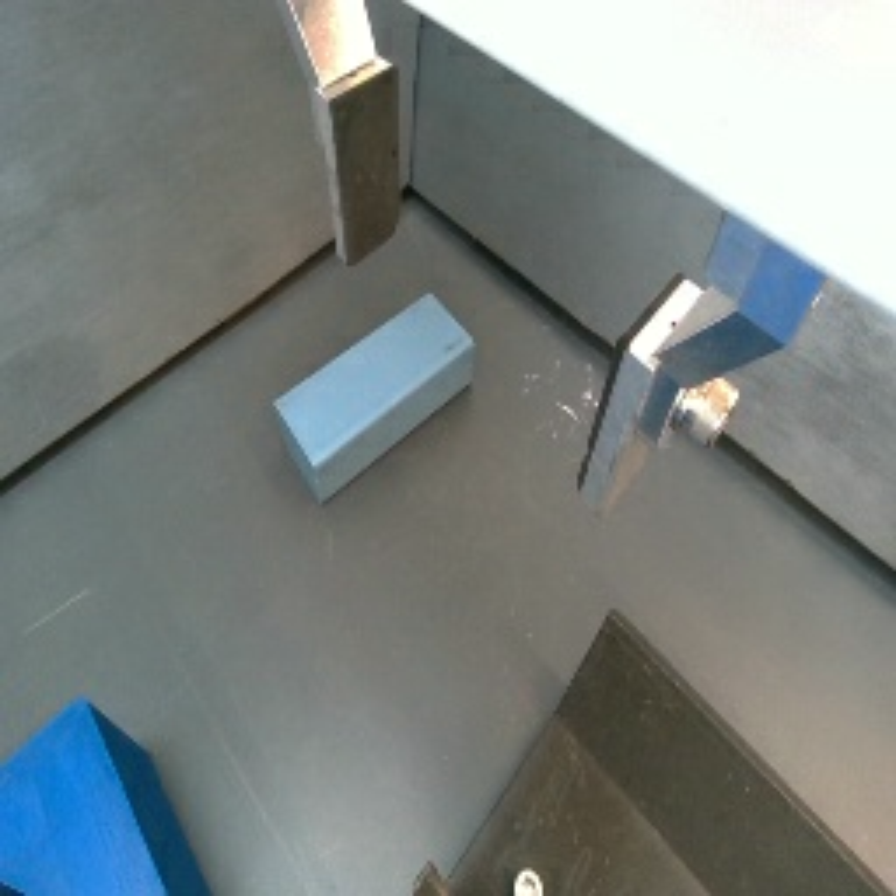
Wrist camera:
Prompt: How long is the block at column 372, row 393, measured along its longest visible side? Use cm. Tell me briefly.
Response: About 10.2 cm, I think.

